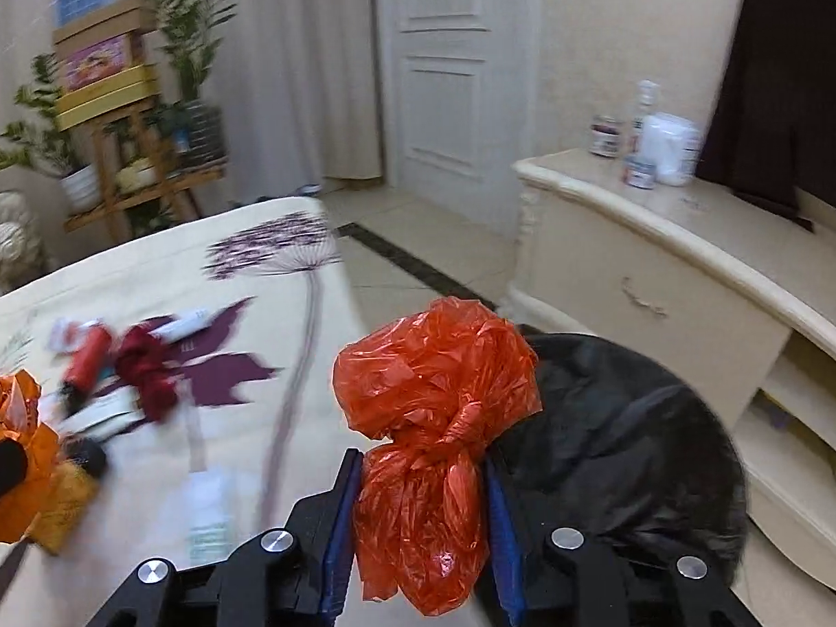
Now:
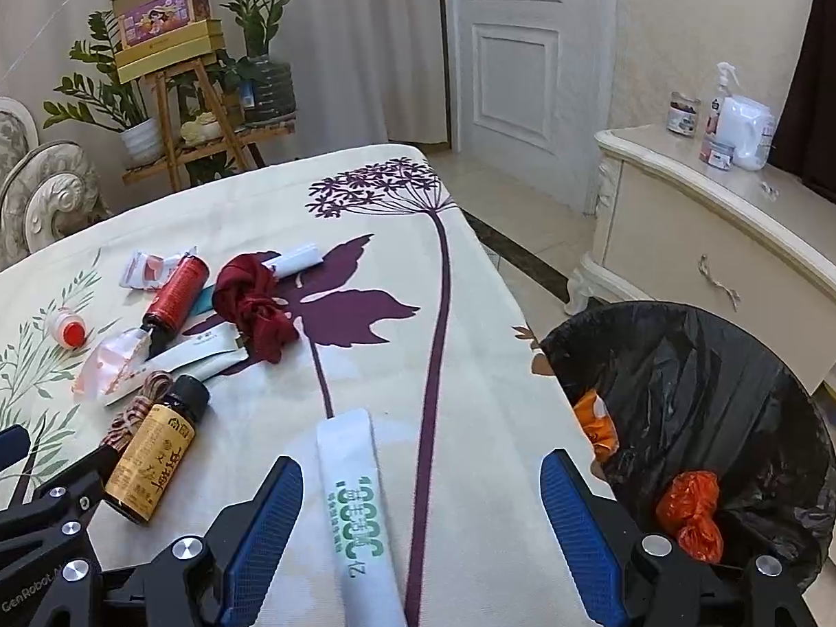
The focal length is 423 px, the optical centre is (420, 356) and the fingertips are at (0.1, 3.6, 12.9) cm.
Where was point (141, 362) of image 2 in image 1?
[59, 422]
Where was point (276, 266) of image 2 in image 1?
[167, 333]
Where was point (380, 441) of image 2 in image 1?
[236, 492]
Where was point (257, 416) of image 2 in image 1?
[145, 471]
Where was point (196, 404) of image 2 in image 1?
[97, 461]
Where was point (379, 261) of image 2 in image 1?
[254, 324]
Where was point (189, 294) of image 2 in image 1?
[99, 359]
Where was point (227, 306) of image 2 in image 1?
[125, 372]
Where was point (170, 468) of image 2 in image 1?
[73, 514]
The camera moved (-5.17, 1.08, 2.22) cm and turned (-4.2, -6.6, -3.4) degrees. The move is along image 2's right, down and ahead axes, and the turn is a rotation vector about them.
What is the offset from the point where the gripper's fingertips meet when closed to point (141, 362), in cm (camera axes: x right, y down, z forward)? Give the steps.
Match in image 1: (59, 422)
Lens distortion: too large to triangulate
Depth ≈ 18.3 cm
Right of the camera ≈ -14.4 cm
Down from the camera ≈ 0.3 cm
Offset = (right, down, depth) − fingertips = (-14.4, 0.3, 18.3) − (0.1, 3.6, 12.9) = (-14.5, -3.3, 5.4) cm
Would the fingertips close on that exact spot? no
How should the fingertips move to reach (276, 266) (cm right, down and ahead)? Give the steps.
Match in image 1: (167, 333)
Lens distortion: too large to triangulate
Depth ≈ 24.3 cm
Right of the camera ≈ -8.8 cm
Down from the camera ≈ -5.4 cm
Offset = (right, down, depth) − fingertips = (-8.8, -5.4, 24.3) − (0.1, 3.6, 12.9) = (-8.9, -9.0, 11.4) cm
Would the fingertips close on that exact spot? no
